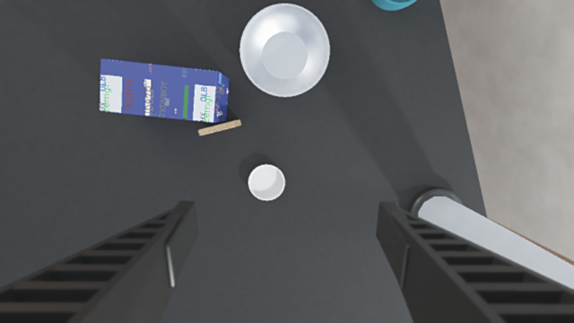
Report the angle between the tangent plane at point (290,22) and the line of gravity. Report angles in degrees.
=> 47
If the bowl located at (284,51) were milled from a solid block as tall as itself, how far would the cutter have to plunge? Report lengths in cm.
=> 3.7
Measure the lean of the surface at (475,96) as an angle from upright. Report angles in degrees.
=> 0
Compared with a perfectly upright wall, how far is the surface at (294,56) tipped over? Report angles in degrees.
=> 90
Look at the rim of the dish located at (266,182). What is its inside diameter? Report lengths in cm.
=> 5.5
